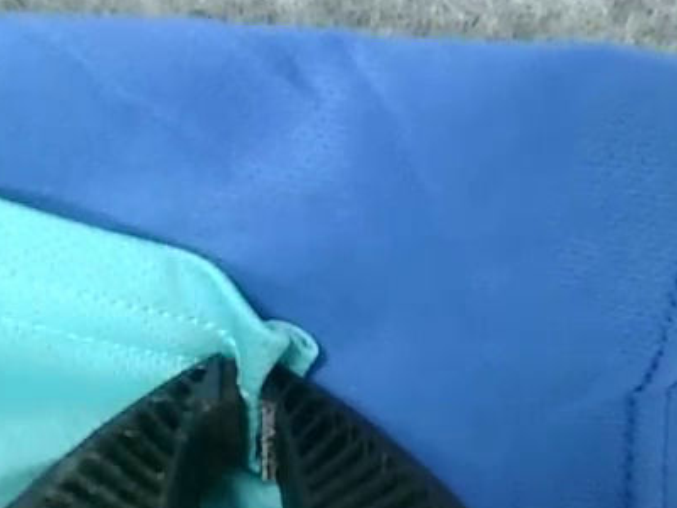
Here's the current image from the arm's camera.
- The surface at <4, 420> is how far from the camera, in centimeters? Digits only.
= 11.5
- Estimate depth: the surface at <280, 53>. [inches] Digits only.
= 4.4
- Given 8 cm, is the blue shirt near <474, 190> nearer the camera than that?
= nope
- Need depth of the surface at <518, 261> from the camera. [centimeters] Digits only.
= 12.1
